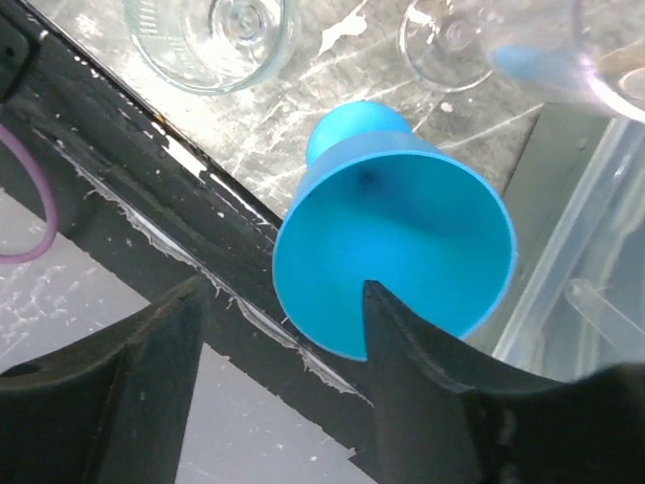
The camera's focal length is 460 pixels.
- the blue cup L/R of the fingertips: Right.
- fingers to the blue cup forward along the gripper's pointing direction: 0.08 m.
